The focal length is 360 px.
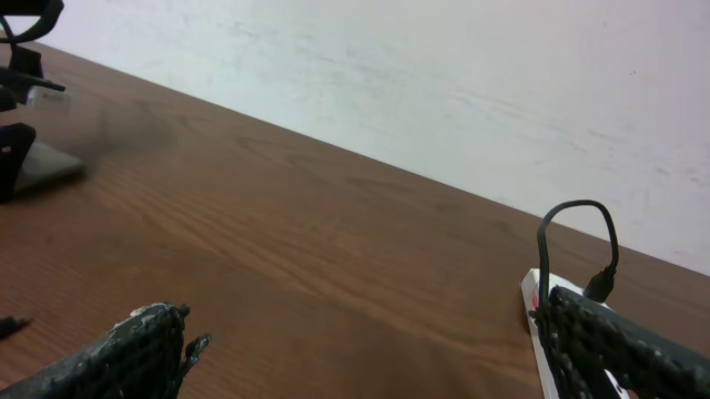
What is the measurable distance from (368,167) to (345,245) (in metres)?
0.23

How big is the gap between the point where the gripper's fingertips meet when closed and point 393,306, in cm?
25.9

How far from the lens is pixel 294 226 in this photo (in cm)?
41.3

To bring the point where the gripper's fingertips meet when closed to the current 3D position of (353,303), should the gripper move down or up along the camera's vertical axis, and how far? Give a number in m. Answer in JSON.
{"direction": "down", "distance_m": 0.063}

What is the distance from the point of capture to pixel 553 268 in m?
0.46

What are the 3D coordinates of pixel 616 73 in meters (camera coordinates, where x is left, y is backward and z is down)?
(-0.363, -0.488, -0.170)

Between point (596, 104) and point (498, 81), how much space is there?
139 millimetres

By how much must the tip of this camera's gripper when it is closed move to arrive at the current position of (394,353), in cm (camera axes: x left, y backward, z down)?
(-3.5, -20.1, 9.3)

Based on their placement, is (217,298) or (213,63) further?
(213,63)

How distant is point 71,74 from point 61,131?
0.25 meters

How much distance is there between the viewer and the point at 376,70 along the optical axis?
57.6cm

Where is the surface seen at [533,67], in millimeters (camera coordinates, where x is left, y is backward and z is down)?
(-260, -513, -188)

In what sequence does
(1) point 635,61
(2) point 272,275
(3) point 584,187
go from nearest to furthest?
(2) point 272,275 < (1) point 635,61 < (3) point 584,187

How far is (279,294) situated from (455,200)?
0.35 m

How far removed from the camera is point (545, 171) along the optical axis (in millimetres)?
568

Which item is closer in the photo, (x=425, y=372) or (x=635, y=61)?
(x=425, y=372)

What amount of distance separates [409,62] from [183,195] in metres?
0.38

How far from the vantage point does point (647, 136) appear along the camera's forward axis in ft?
1.67

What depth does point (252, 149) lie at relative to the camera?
0.56 metres

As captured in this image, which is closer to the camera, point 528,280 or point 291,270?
point 291,270

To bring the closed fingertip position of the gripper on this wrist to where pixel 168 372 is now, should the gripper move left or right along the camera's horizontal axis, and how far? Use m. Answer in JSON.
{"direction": "left", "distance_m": 0.047}

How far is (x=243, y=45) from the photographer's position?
2.036 ft

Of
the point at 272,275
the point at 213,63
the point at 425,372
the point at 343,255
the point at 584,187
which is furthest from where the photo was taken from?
the point at 213,63

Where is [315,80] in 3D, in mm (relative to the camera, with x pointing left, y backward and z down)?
(61, -610, -199)

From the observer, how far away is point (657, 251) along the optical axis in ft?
1.87

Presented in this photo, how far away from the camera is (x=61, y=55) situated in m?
0.72

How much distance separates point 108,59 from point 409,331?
77.3cm
